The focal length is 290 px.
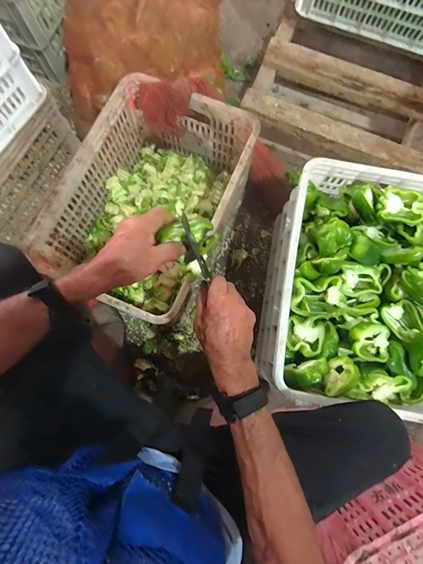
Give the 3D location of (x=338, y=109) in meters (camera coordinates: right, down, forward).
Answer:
(0.407, -0.554, 0.943)

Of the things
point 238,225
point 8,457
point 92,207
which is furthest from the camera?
point 238,225

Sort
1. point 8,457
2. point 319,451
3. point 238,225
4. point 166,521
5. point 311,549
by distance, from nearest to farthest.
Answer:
point 311,549
point 166,521
point 8,457
point 319,451
point 238,225

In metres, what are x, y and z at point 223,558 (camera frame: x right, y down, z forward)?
(0.016, 0.350, 0.371)

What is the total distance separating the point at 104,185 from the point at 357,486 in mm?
804

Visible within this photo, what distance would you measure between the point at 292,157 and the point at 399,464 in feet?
2.661

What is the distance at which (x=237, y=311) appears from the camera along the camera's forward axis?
388 millimetres

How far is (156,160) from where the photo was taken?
83.4cm

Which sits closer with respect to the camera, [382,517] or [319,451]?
[319,451]

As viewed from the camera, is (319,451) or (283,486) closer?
(283,486)

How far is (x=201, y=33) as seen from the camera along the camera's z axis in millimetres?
794

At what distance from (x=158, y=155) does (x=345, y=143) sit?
1.766 ft

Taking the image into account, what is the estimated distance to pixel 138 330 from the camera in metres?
0.837

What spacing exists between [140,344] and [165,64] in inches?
32.50

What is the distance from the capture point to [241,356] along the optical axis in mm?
389

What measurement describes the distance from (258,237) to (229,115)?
1.157 feet

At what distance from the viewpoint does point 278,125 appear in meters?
0.853

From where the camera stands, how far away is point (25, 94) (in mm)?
635

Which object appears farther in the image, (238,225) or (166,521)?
(238,225)

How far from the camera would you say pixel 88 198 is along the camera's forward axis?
2.380 ft

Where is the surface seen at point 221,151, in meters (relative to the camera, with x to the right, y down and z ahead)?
(0.029, -0.360, 0.812)

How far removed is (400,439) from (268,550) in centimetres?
23.5

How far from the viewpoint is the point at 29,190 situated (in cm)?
75.9
